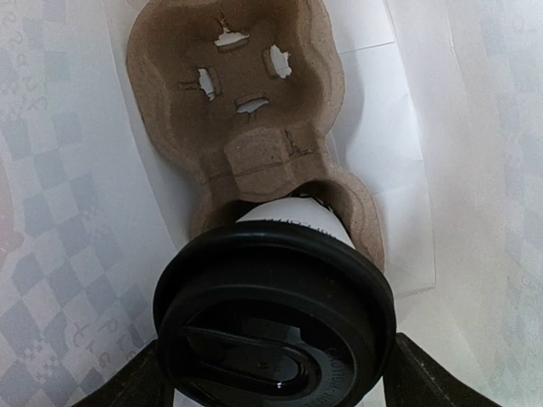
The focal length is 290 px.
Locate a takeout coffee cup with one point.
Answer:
(293,222)

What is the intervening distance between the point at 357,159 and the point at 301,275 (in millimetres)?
127

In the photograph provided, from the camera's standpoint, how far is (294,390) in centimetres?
6.3

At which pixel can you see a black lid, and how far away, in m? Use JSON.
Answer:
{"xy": [276, 322], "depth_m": 0.075}

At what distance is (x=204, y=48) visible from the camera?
158 mm

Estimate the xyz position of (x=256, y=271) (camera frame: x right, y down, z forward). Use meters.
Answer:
(-0.005, 0.019, 0.075)

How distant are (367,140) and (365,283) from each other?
124 millimetres

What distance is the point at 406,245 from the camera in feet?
0.66

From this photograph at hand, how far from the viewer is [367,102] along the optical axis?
17.1 cm

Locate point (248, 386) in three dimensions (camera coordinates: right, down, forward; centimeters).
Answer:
(-0.9, 6.0, 8.0)

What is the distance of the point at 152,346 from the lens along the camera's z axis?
8.0cm

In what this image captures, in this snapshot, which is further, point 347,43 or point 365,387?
point 347,43

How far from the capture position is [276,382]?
0.07 metres

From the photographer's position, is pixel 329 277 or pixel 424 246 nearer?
pixel 329 277

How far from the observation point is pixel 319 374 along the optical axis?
0.07m

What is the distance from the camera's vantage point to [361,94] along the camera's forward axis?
0.557 ft

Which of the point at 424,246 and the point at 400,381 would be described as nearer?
the point at 400,381

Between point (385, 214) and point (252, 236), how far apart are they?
0.14 meters

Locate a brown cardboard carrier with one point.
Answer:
(233,76)

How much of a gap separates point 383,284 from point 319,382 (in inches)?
1.44
